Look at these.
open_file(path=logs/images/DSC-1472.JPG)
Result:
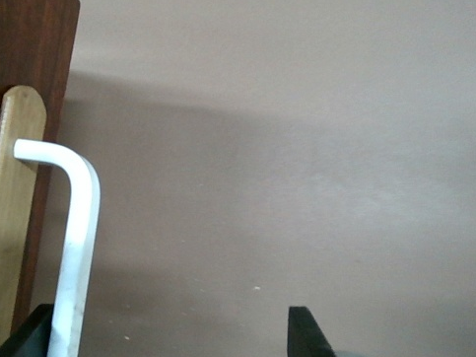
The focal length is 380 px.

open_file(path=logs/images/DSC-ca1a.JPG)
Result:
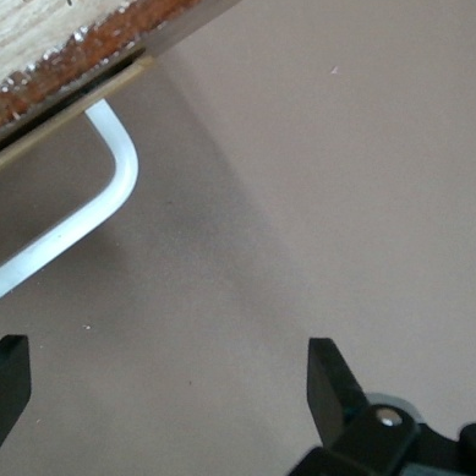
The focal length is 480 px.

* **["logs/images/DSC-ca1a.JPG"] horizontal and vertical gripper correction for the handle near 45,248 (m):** 0.038 left, then 0.044 up
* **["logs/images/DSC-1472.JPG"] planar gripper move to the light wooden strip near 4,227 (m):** 0.067 left, then 0.045 up
